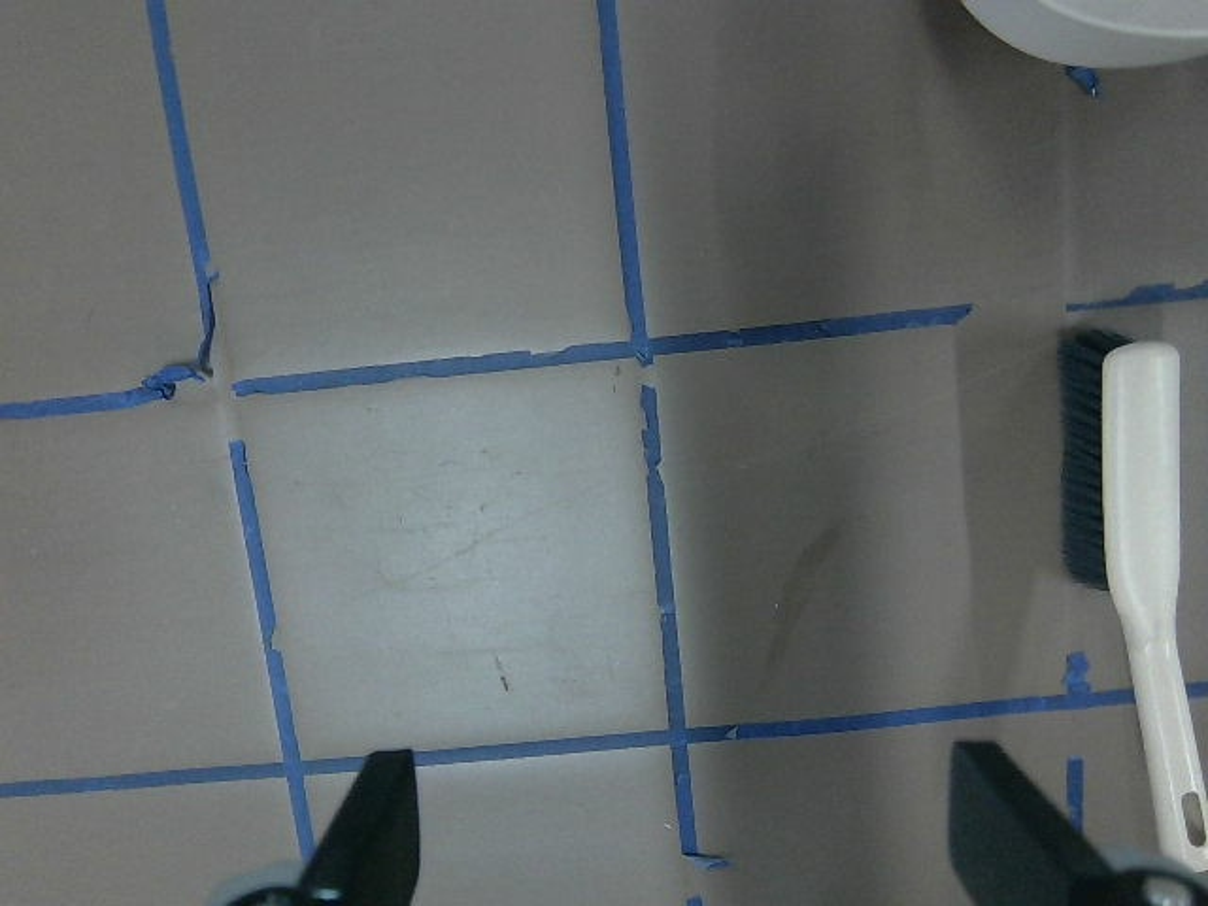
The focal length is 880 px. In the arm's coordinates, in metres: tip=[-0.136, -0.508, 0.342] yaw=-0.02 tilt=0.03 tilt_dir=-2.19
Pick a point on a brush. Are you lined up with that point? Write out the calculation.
Brush: pixel (1118, 382)
Spot straight below the gripper: (644, 473)
Offset right in the picture ~ 0.239 m
Offset up in the picture ~ 0.051 m
Picture right, in the arm's axes = (cos(yaw), sin(yaw)) = (cos(-0.02), sin(-0.02)) = (1.000, -0.020)
Picture up, in the arm's axes = (-sin(yaw), cos(yaw)) = (0.020, 1.000)
Move = offset right * picture right + offset up * picture up = 0.239 * (1.000, -0.020) + 0.051 * (0.020, 1.000) = (0.240, 0.046) m
Target = tip + move = (-0.136, -0.508) + (0.240, 0.046) = (0.104, -0.462) m
Distance to move = sqrt(0.240**2 + 0.046**2) = 0.244 m
Lined up (within 0.02 m)? 0.244 >= 0.02, so no
